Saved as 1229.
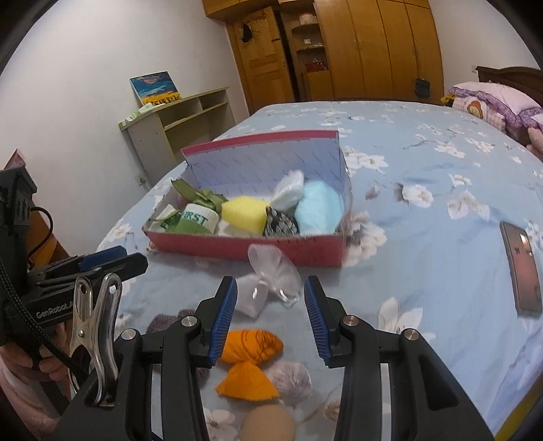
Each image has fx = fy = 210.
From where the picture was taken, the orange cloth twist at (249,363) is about 14.3 cm away.
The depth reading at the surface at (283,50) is 218.0 cm.
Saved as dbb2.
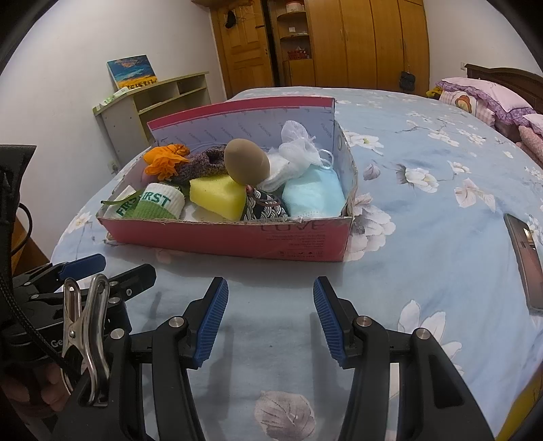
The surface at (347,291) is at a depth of 14.6 cm.
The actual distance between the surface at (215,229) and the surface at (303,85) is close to 294.1 cm.
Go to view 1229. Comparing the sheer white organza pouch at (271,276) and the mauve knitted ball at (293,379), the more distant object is the sheer white organza pouch.
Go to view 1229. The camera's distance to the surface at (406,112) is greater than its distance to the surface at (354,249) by 49.7 cm.
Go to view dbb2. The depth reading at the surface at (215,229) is 15.2 cm.
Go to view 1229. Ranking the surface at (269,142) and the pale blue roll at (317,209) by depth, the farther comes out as the surface at (269,142).
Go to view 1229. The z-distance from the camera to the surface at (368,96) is 210.2 cm.
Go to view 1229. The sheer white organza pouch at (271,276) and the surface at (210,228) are 12.8 cm apart.
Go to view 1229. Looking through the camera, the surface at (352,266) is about 20.9 cm away.
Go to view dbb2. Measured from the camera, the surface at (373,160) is 25.4 cm away.
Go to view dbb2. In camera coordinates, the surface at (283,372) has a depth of 11.3 cm.
